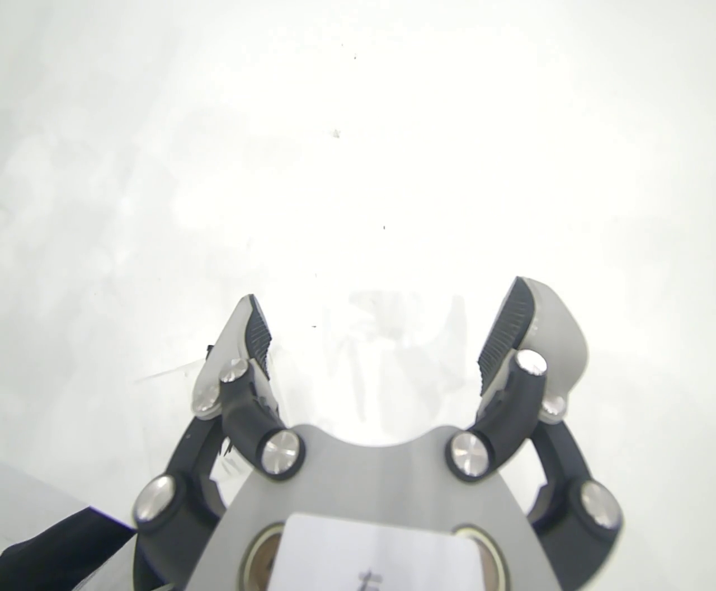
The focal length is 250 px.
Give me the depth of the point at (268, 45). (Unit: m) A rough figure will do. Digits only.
0.27

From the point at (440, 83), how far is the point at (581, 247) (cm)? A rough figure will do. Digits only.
20

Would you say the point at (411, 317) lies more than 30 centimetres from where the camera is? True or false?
false

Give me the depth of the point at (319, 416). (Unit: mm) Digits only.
222

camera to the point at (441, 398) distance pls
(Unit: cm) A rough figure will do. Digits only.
21

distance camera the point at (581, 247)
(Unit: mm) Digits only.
211

